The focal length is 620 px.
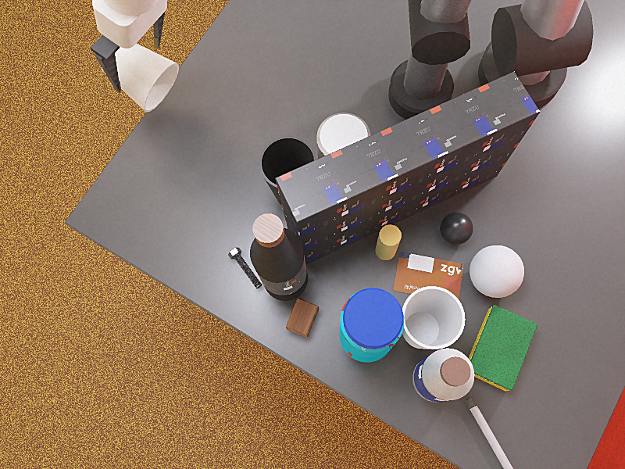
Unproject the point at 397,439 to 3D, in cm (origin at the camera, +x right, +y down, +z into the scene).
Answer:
(21.5, 51.9, 156.1)

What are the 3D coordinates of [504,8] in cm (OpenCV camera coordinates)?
(24.3, -28.5, 78.1)

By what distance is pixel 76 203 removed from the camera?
1.772m

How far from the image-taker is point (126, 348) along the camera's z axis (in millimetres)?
1650

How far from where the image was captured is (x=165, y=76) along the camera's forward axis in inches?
33.56

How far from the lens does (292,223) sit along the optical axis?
70.6 cm

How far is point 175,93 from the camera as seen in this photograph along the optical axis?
910 mm

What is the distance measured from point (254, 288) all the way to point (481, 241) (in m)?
0.312

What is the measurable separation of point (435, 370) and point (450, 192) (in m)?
0.259

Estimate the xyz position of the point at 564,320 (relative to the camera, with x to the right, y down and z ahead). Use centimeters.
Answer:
(32.6, 11.1, 79.7)

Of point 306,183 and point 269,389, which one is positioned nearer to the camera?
point 306,183

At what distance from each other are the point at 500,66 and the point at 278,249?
1.393 ft

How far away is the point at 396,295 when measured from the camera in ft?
2.670

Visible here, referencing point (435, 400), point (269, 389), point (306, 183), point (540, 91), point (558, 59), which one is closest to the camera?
point (306, 183)

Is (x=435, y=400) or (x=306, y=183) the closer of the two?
(x=306, y=183)

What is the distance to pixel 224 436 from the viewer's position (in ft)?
5.174

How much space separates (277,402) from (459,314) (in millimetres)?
985

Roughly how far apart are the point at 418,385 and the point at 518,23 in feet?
1.513

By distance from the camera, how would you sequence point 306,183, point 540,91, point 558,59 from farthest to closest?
point 540,91 > point 558,59 > point 306,183

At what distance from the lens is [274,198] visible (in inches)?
33.77

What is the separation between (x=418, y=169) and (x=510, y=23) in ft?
0.839

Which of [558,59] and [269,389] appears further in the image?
[269,389]

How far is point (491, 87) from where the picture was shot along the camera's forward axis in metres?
0.683
